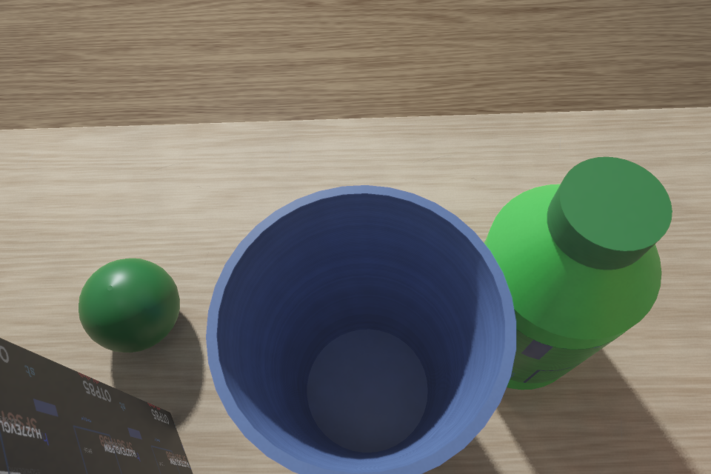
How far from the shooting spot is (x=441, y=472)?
9.08 inches

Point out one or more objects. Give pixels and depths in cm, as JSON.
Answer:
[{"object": "cup", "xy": [361, 333], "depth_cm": 25.5}]

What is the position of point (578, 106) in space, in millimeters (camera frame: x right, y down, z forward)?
(504, -295, 1220)

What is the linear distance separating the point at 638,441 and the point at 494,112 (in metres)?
1.073

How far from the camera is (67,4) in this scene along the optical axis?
1434 mm

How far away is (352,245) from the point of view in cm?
19.4

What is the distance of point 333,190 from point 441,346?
0.085m

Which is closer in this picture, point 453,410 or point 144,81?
point 453,410

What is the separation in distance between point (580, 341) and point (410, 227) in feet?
0.212

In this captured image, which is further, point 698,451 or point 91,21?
point 91,21

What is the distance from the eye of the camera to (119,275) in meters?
0.232

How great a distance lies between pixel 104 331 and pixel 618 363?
228mm

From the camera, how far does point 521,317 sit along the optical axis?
0.573 ft

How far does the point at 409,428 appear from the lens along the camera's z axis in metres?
0.235

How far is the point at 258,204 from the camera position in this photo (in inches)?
11.54

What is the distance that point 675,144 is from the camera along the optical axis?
0.299 meters

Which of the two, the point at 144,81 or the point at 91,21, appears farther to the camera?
the point at 91,21

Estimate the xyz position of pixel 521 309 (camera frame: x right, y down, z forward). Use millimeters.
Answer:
(53, 23, 173)
